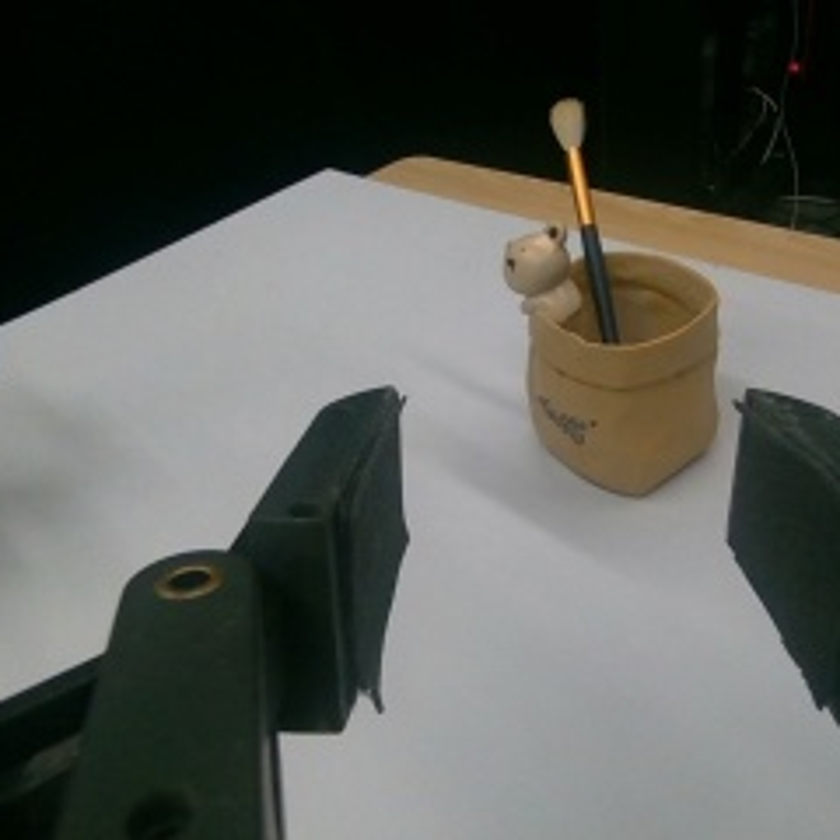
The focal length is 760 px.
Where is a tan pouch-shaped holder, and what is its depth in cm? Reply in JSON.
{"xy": [624, 411], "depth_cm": 29.2}
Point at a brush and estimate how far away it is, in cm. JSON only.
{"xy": [568, 113], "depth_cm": 32.5}
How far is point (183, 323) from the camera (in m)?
0.51
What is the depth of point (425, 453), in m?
0.37
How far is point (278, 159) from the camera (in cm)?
100.5
